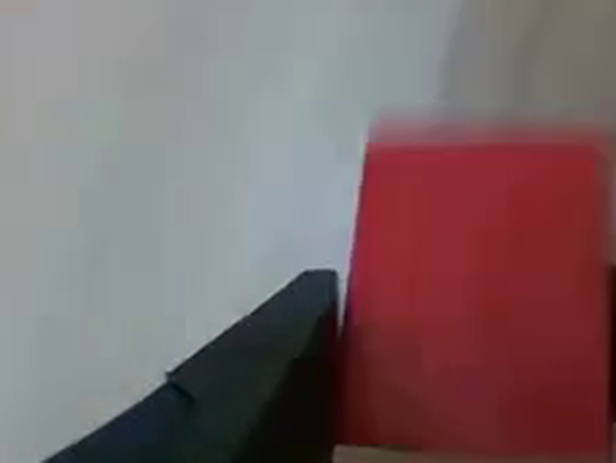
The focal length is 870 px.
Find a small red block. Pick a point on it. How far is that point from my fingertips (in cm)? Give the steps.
Where the fingertips would meet: pixel (467, 313), depth ≈ 11.0 cm
Small red block: pixel (480, 246), depth ≈ 10.3 cm
Ahead = object depth − fingertip depth = 10.3 − 11.0 = -0.7 cm
Right of the fingertips ≈ 0.1 cm
Down from the fingertips ≈ -0.9 cm
Straight-line distance = √(ahead² + right² + down²) = √((-0.7)² + 0.1² + (-0.9)²) = 1.1 cm
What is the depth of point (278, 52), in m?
0.12
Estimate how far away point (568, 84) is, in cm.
11.3
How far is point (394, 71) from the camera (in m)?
0.12
